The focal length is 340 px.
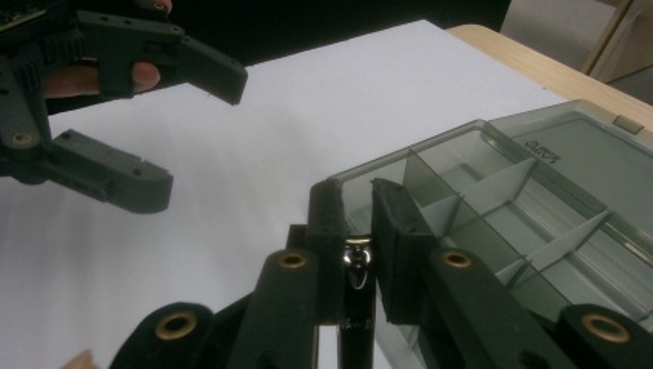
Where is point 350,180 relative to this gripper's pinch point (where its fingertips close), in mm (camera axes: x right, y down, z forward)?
(6, -9, 100)

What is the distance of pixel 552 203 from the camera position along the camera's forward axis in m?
0.214

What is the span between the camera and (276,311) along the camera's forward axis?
0.180ft

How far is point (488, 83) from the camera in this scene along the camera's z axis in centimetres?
34.6

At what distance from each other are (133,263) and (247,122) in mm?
155

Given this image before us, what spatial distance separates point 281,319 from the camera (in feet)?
0.174

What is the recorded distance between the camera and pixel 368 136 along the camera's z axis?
0.297 metres

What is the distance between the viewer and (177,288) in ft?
0.671

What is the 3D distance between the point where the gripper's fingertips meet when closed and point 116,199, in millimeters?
87

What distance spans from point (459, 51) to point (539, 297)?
12.61 inches

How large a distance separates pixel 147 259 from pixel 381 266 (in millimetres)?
191

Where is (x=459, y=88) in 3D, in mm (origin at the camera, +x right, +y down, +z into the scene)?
(137, -98, 342)

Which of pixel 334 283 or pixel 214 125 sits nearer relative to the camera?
pixel 334 283

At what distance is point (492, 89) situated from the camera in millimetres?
338

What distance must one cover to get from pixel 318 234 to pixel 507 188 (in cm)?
18.8

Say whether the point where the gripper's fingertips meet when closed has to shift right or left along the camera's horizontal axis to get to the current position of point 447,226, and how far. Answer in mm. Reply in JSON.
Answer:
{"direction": "right", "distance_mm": 63}

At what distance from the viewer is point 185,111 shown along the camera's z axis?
0.326m

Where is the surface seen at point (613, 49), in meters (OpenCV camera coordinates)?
(1.118, -0.524, 1.295)

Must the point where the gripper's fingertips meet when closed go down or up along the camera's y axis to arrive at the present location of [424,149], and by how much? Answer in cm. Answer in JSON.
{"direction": "up", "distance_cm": 3.0}

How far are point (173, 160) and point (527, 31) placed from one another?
2.143 meters

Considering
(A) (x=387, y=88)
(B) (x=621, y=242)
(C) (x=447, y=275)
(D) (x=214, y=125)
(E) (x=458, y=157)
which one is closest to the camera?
(C) (x=447, y=275)

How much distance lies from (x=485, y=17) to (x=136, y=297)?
4.431 ft

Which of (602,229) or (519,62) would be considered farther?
(519,62)

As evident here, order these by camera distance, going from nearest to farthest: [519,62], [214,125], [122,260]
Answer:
[122,260] → [214,125] → [519,62]

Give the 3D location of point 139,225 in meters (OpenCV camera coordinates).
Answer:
(-0.133, 0.029, 0.237)

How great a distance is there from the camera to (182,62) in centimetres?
18.7

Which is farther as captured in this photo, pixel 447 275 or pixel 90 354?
pixel 90 354
